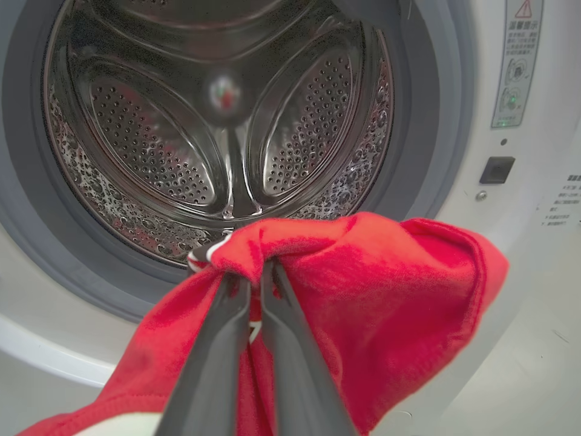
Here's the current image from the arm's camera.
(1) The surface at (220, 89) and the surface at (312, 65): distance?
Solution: Estimated: 0.151 m.
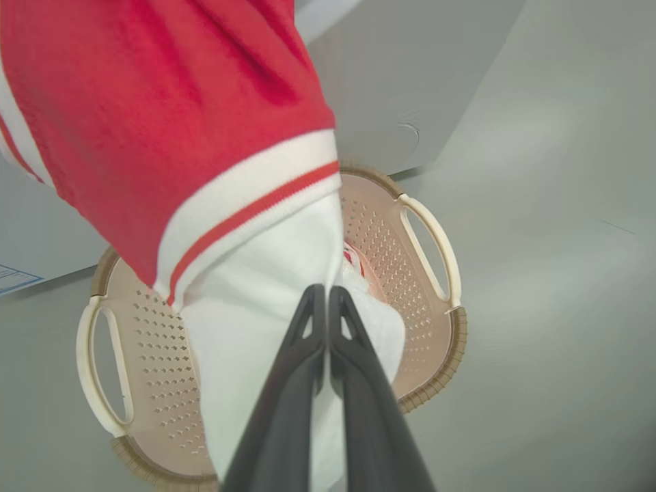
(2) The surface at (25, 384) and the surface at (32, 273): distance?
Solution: Estimated: 0.140 m.
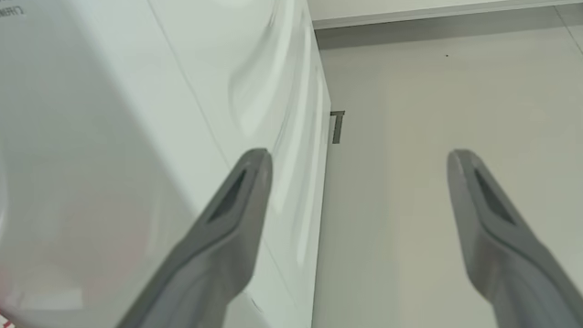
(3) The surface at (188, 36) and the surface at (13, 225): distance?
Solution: Estimated: 0.167 m.
